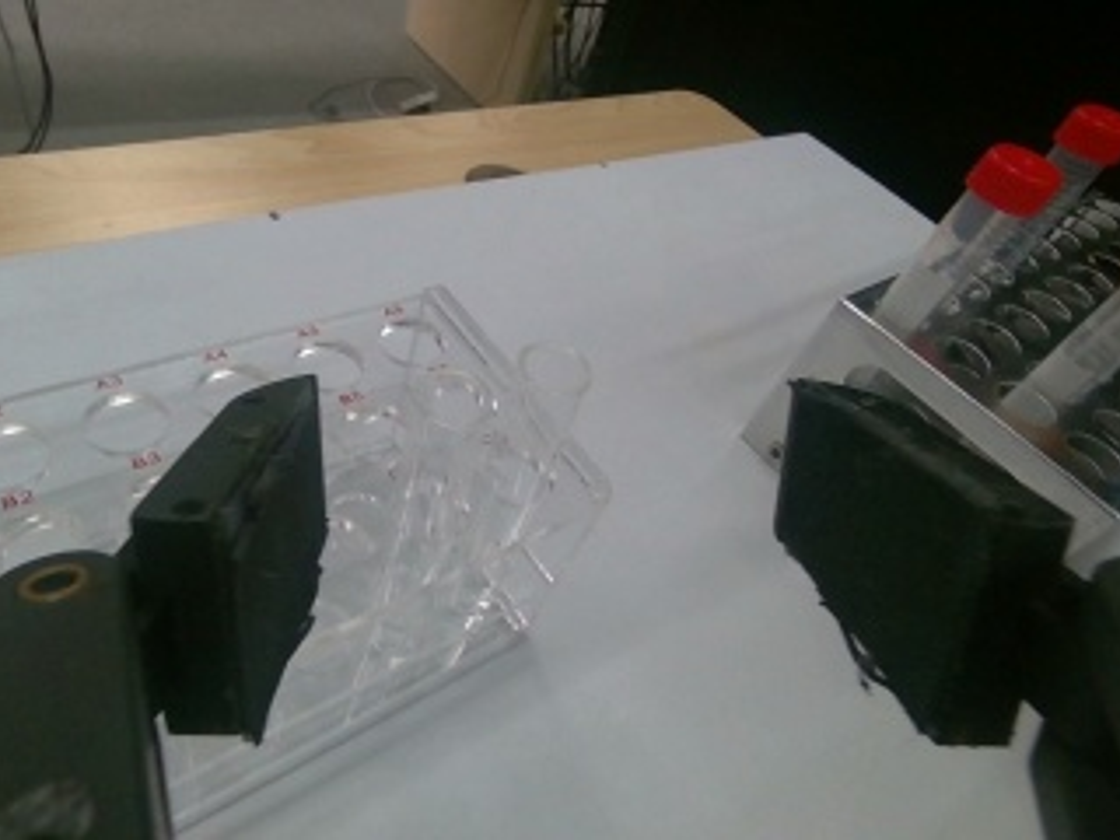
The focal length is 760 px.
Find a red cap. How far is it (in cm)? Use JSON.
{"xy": [1013, 180], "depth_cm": 20.9}
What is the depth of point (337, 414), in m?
0.18
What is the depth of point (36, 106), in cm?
153.2
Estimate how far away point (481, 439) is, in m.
0.18
